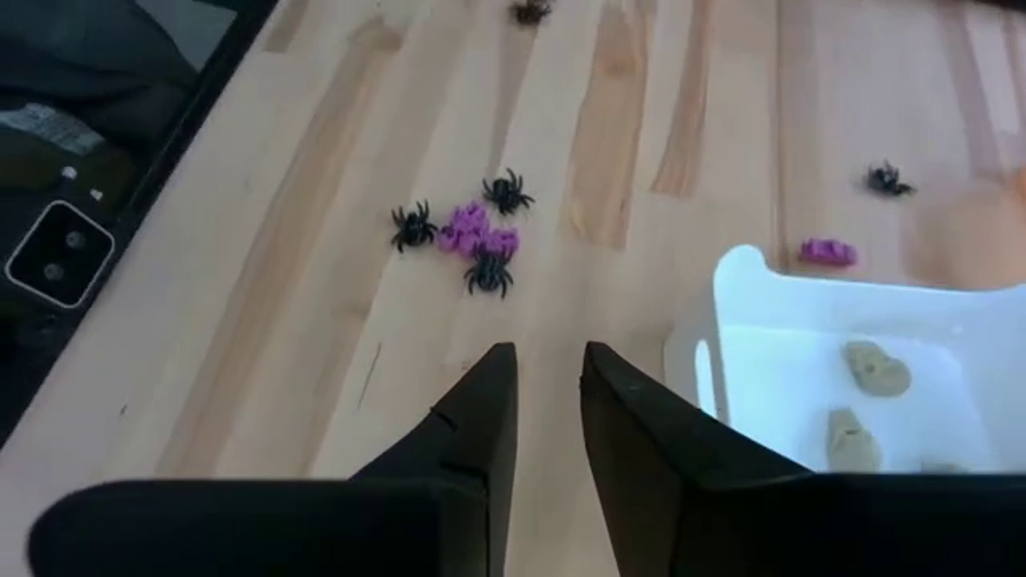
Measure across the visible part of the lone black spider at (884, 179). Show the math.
Physical span ≈ 3.0 cm
Edges: (867, 169), (907, 193)
Span in pixels = sqrt((907 - 867)^2 + (193 - 169)^2) = 47 px
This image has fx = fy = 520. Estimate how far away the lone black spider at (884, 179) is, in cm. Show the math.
Depth = focal length * physical span / span in pixels = 520 * 3.0 / 47 = 33.2 cm
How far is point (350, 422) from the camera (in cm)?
25.8
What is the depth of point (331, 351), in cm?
27.2
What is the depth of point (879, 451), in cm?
25.7
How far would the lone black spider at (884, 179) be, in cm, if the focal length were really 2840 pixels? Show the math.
Depth = focal length * physical span / span in pixels = 2840 * 3.0 / 47 = 181.3 cm
